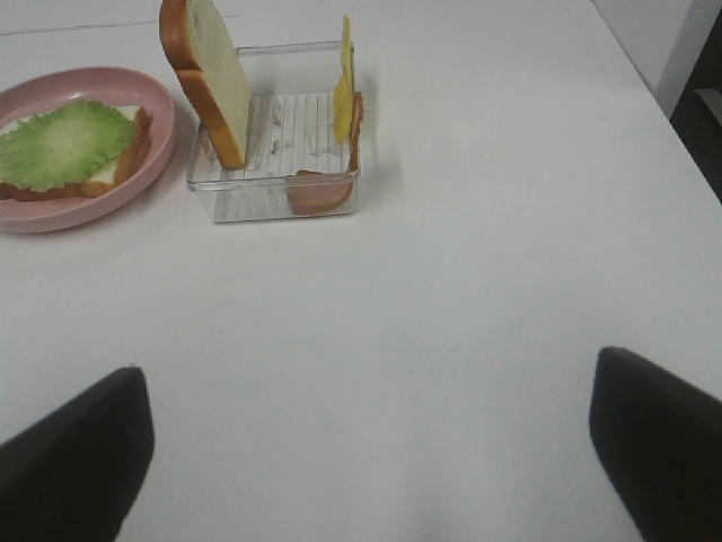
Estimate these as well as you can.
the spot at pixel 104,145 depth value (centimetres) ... 48.7
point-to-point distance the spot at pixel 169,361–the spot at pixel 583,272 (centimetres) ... 29.5
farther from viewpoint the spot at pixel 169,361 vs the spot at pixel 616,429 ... spot at pixel 169,361
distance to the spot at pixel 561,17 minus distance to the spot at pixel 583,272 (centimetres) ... 21.9
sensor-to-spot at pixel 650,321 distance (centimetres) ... 37.8
